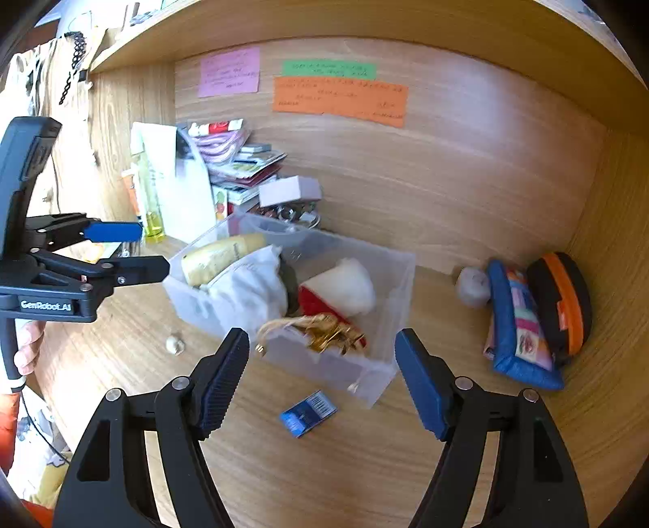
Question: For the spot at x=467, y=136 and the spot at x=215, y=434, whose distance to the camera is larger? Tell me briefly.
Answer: The spot at x=467, y=136 is the farther one.

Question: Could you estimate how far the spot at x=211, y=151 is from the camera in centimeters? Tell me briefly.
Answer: Depth: 32.1 centimeters.

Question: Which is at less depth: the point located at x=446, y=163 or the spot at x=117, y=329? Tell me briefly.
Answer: That's the spot at x=117, y=329.

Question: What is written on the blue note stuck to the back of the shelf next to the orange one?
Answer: There is no blue note there; the notes beside the orange one are green and pink or purple.

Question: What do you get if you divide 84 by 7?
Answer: 84 divided by 7 is 12.

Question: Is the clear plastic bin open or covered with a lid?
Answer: Open, with no lid on

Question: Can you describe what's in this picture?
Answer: A black gripper reaches toward a wooden shelf holding a clear plastic bin of assorted items, with other small things around it and paper notes stuck on the back.

